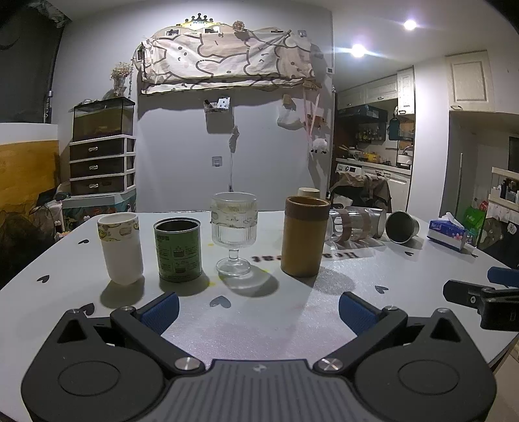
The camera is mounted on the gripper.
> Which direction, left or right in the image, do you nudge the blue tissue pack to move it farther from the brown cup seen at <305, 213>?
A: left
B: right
B
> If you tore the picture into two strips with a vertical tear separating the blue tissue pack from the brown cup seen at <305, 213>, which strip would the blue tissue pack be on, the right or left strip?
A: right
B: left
A
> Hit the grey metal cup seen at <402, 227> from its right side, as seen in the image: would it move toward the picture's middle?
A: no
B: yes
B
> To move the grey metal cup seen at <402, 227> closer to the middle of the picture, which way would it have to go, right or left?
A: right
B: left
B
